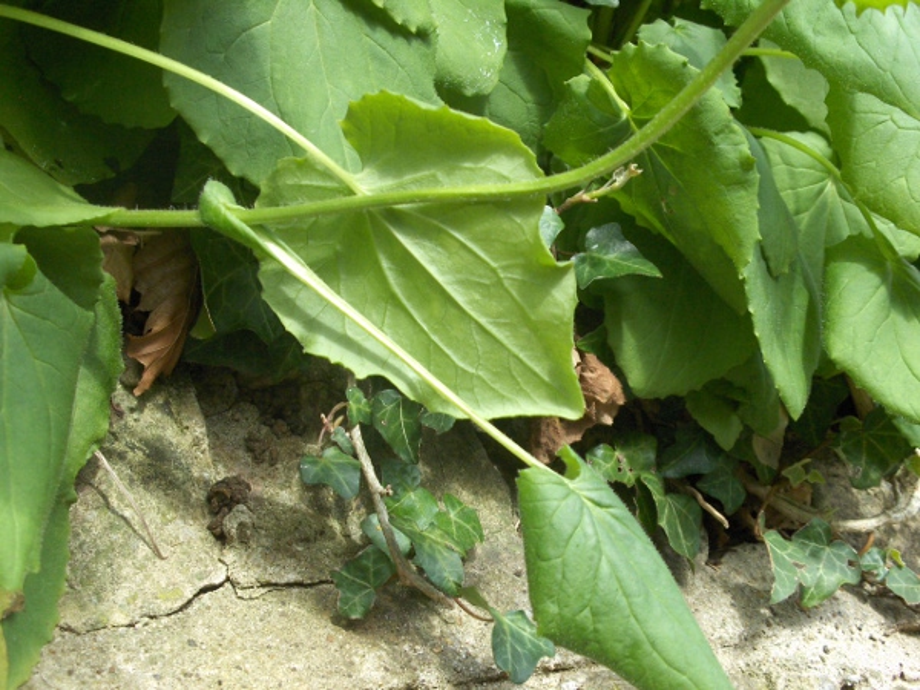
Can the hand, opened 18 cm, get around the large green leaf located at (431, 266)? Return a boolean.
true
gripper aperture needed for the ivy stem located at (387, 528) (centimeters)? Leave out the unit.
0.4
